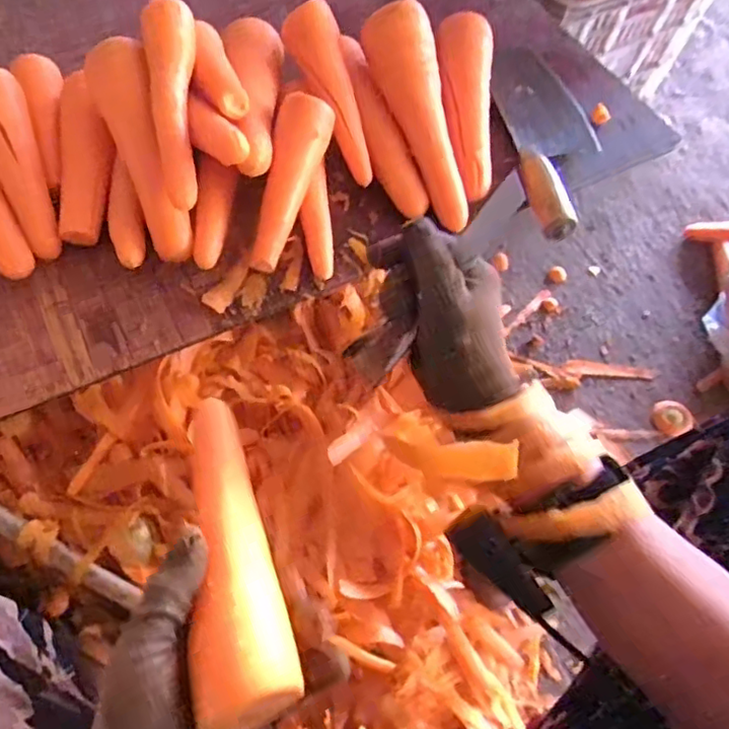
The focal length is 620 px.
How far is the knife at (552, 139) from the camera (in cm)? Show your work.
Edges: (512, 47), (571, 232)
True size across the view ≈ 19.2 cm
Size in the image = √((571 - 512)² + (232 - 47)²) = 194 px
Distance from the camera = focal length · true size / size in the image = 620 · 19.2 / 194 = 61.4 cm
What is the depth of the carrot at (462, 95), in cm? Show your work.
Edges: (469, 11), (469, 201)
True size across the view ≈ 18.6 cm
Size in the image = 201 - 11 = 190 px
Distance from the camera = focal length · true size / size in the image = 620 · 18.6 / 190 = 60.7 cm
